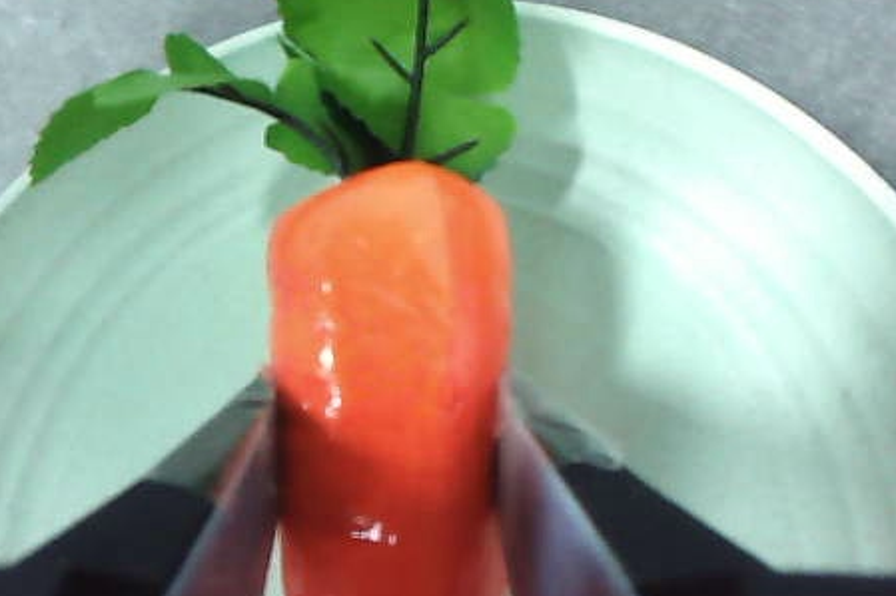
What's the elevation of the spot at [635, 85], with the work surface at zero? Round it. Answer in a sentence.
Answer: Its height is 0.02 metres.
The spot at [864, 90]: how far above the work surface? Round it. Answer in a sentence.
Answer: Its height is 0.00 metres.
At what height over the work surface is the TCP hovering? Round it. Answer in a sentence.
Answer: I'd estimate 0.04 metres.
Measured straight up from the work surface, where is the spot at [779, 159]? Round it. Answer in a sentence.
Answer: Its height is 0.02 metres.
